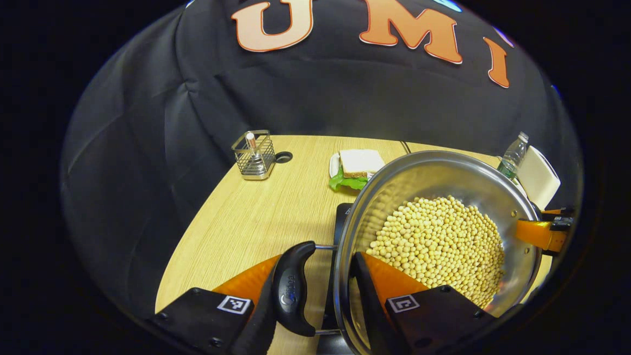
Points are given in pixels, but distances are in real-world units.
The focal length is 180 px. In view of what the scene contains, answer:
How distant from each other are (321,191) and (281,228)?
0.127m

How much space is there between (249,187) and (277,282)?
1.120ft

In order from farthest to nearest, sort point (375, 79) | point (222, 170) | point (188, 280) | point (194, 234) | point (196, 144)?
point (222, 170) > point (196, 144) > point (375, 79) > point (194, 234) > point (188, 280)

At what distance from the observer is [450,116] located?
427 millimetres

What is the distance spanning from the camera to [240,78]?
1.589 ft

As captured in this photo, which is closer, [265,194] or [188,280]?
[188,280]

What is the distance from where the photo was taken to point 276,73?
462mm

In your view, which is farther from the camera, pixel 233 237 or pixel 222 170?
pixel 222 170

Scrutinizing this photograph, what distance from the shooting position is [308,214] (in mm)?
325

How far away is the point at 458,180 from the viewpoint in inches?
7.07

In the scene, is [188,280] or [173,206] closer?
[188,280]

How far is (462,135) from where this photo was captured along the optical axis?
453 millimetres

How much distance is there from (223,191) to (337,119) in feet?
1.400

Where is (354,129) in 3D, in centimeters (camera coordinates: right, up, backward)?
(13.1, 18.5, -55.8)

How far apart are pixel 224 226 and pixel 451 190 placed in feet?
1.334

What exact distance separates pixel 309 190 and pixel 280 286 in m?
0.295

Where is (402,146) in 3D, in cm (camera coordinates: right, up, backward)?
(28.3, 11.5, -50.9)

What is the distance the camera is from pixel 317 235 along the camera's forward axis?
0.287 meters

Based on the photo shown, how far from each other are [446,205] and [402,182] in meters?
0.090

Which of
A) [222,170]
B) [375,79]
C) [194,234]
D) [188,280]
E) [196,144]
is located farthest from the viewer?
[222,170]

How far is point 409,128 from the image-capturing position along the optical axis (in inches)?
19.82

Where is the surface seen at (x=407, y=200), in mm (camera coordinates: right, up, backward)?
(114, -31, -194)

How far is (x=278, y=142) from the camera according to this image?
56.6cm
